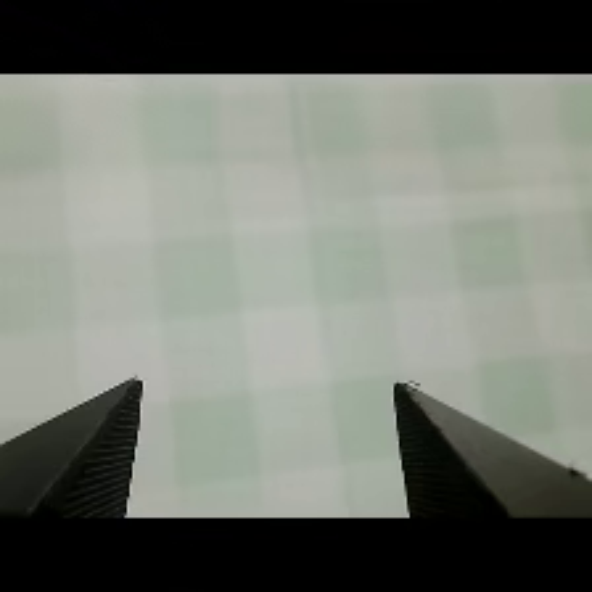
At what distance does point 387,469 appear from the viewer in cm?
30.7

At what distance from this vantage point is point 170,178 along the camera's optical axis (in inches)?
12.33

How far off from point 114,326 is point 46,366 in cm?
3.5

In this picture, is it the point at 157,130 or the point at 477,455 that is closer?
the point at 477,455

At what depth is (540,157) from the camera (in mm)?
349

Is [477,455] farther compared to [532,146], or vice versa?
[532,146]

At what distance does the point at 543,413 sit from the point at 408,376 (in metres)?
0.073

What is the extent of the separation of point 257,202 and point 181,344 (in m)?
0.081

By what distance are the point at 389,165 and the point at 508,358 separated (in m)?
0.117

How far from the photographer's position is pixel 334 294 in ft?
1.042

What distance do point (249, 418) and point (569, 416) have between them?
0.165 m

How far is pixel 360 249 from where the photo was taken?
0.324 metres

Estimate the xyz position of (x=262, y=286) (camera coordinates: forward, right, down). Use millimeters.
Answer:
(312, -6, -10)

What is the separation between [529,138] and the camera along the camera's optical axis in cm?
34.9

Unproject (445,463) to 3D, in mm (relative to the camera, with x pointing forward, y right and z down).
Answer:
(98, 26, 24)

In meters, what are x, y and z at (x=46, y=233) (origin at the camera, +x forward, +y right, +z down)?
(0.299, -0.108, -0.034)

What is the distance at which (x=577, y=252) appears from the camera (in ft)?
1.123

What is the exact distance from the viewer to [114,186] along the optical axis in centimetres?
30.8

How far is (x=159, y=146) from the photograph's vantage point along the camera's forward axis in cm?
31.5

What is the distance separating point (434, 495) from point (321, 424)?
205 mm
